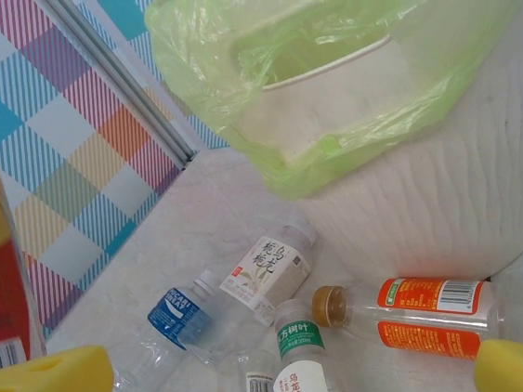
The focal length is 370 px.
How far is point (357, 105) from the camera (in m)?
0.194
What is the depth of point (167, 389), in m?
0.415
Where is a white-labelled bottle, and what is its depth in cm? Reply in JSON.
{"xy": [309, 389], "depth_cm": 26.8}
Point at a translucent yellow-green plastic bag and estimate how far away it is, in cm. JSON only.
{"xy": [220, 50], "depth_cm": 17.5}
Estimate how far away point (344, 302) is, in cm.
33.2
